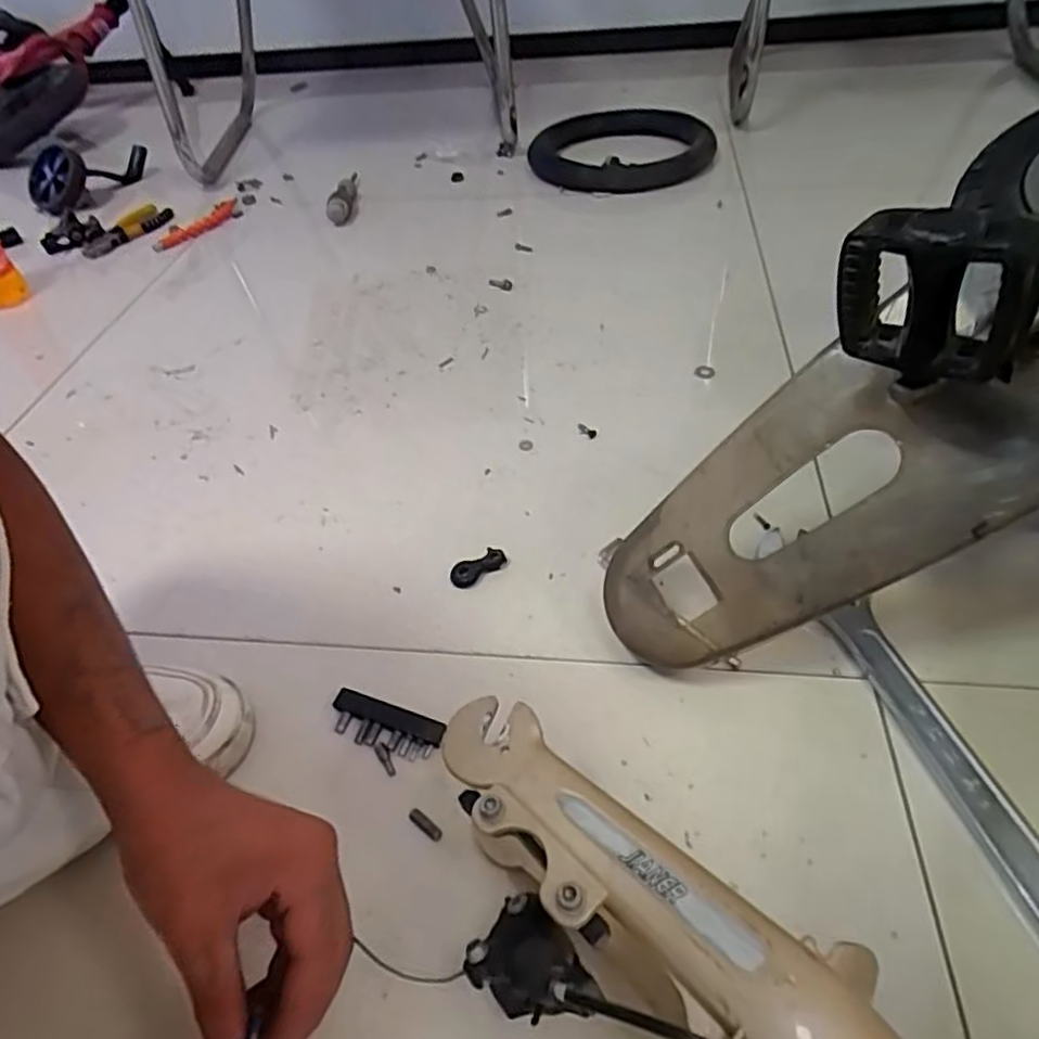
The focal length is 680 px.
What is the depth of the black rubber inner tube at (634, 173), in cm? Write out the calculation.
Edge pixels: (528, 151), (716, 151)
Real size: about 29.7 cm
Size in pixels = 716 - 528 = 188 px
Distance = focal length * real size / size in pixels = 680 * 29.7 / 188 = 107.4 cm
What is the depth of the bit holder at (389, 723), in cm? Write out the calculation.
Edge pixels: (332, 705), (440, 744)
Real size: about 7.5 cm
Size in pixels = sqrt((440 - 332)^2 + (744 - 705)^2) = 115 px
Distance = focal length * real size / size in pixels = 680 * 7.5 / 115 = 44.3 cm
